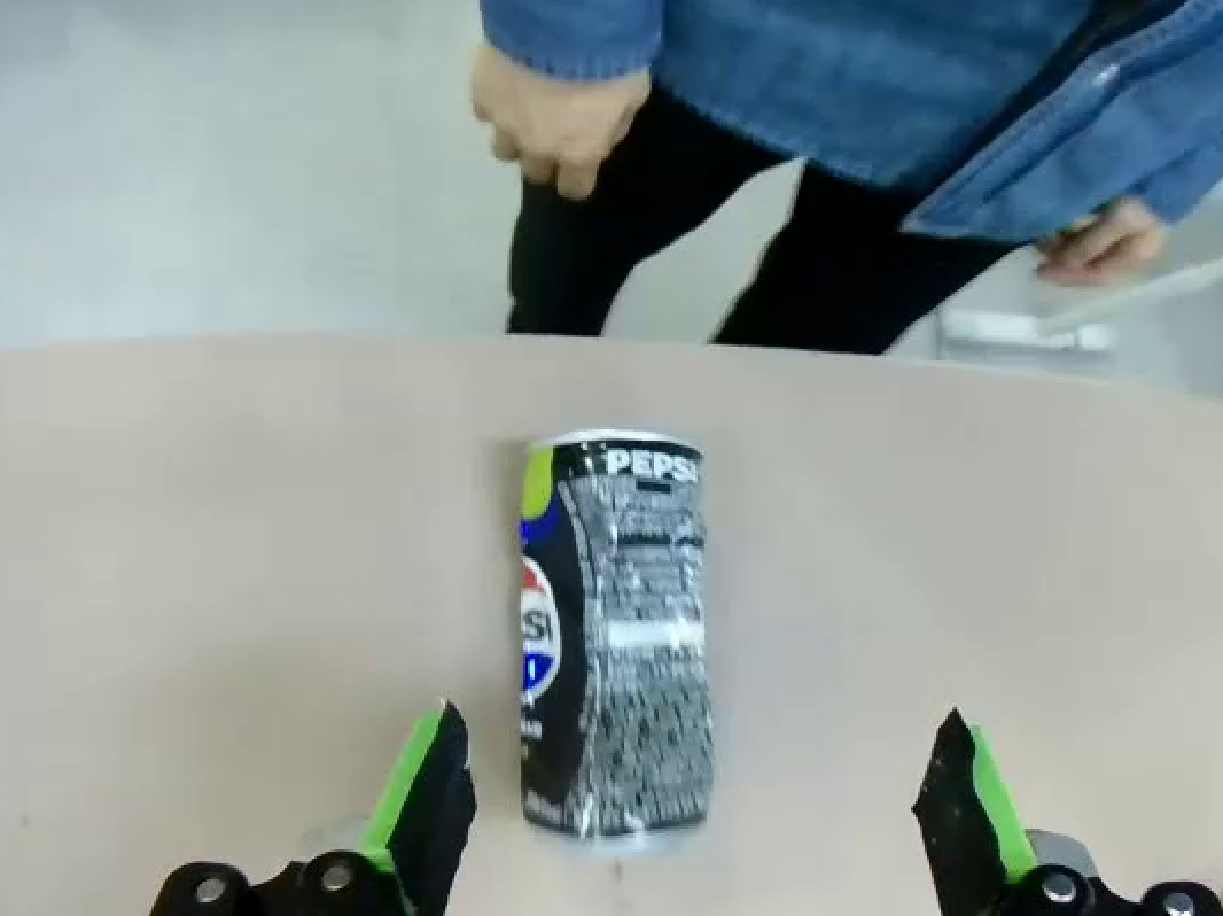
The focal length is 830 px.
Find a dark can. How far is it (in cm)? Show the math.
Location: (616, 685)
Edge pixels: (617, 432), (617, 836)
Apparent span = 836 - 432 = 404 px
Real span ≈ 10.6 cm
Distance = focal length · real span / apparent span = 830 · 10.6 / 404 = 21.8 cm
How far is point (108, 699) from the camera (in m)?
0.21
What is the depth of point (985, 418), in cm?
32.7
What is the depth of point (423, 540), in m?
0.25
